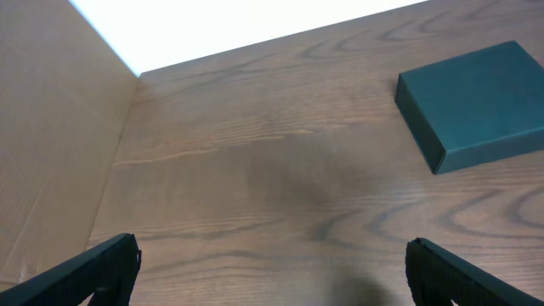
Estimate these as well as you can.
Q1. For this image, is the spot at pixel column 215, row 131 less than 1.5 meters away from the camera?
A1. Yes

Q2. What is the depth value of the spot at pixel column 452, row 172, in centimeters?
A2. 47.2 centimeters

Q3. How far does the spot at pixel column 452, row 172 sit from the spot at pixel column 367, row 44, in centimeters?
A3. 37.6 centimeters

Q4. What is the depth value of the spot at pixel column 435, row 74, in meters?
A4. 0.485 meters

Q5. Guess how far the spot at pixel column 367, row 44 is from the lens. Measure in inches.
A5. 26.8 inches

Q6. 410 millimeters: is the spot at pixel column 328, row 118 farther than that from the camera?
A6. Yes

